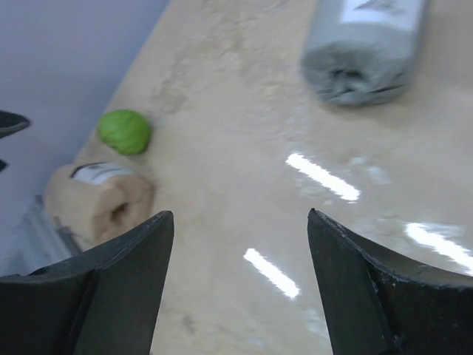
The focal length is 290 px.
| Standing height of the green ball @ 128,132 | 0.072 m |
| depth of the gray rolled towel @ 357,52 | 0.243 m |
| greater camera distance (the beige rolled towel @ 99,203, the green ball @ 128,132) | the green ball |
